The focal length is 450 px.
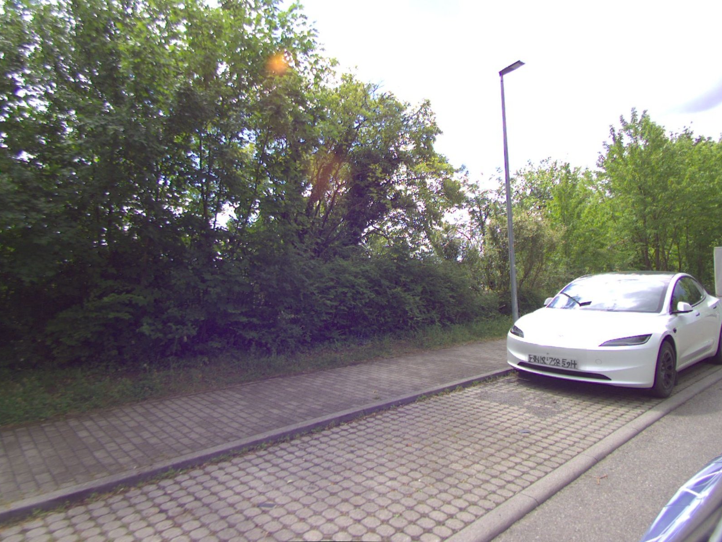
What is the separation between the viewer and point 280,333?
7.16 m

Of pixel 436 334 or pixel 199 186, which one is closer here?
pixel 199 186

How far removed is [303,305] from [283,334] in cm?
65

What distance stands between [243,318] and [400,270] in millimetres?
3696

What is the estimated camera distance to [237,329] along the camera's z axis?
7.56 m

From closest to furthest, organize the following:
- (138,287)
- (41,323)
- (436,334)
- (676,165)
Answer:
(41,323), (138,287), (436,334), (676,165)

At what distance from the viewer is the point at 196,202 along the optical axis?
706 centimetres

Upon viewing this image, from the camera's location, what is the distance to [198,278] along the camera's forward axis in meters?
6.49

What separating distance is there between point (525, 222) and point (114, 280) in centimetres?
964

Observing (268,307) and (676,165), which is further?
(676,165)

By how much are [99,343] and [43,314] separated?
4.64 feet

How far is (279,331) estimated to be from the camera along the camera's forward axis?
719 centimetres

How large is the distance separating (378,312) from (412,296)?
2.47ft

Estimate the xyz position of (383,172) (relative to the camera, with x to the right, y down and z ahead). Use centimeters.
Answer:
(49, -209, 989)

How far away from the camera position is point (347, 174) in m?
10.6

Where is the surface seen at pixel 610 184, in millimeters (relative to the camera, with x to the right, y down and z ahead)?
(10769, -3623, 19992)

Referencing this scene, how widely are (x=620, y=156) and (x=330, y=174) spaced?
1658 centimetres

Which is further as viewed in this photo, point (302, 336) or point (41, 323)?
point (302, 336)

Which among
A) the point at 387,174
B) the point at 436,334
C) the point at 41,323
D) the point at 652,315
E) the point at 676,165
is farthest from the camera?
the point at 676,165

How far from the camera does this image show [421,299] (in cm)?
974

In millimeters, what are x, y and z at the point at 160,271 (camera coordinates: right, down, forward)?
(-3087, 13, 6732)

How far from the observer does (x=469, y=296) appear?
10.9 metres

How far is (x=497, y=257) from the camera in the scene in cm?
1204
